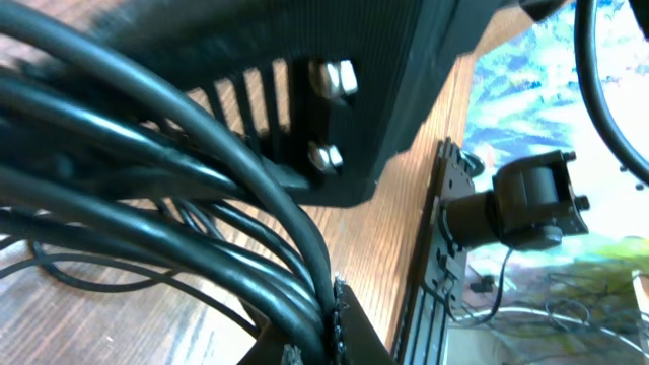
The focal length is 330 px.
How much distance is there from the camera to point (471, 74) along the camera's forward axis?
0.69 meters

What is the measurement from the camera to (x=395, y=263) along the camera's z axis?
37.8 cm

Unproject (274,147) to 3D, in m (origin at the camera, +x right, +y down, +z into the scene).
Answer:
(-0.012, -0.008, 0.074)

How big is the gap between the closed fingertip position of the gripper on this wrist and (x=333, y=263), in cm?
23.2

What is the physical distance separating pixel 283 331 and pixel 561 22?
912 millimetres

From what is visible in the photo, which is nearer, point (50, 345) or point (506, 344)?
point (50, 345)

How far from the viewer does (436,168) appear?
1.578 feet

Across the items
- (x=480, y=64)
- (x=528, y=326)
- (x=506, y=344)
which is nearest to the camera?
(x=480, y=64)

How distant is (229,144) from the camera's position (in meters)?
0.06

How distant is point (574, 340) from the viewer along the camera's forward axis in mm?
1089

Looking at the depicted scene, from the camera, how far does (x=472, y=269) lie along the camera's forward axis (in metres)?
1.54

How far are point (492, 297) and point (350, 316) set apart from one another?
1.73 m

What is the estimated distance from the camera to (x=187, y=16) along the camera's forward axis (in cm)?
4.2

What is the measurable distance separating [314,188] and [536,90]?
947 mm

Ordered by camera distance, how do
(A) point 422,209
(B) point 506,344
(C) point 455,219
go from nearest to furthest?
(C) point 455,219 → (A) point 422,209 → (B) point 506,344

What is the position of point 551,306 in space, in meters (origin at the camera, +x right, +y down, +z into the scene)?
(0.991, 0.543, 1.433)

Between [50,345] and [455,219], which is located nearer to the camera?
[50,345]

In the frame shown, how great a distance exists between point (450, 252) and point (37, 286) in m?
0.38

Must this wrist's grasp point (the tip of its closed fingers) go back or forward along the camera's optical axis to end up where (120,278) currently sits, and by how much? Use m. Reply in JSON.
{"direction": "forward", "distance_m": 0.117}

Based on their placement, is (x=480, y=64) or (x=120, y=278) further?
(x=480, y=64)

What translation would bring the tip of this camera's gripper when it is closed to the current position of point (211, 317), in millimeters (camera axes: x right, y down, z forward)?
(-83, 65, 145)

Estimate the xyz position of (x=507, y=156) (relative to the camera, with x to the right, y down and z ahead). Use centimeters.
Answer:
(55.2, -8.0, 99.6)

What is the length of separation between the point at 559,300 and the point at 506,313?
0.49 metres

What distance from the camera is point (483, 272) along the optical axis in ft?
5.00

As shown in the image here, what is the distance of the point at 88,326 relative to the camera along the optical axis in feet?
0.64

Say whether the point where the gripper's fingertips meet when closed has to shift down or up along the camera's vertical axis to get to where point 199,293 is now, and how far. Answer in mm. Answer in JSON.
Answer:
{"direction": "down", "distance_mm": 42}

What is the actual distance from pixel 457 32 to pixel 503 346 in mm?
2078
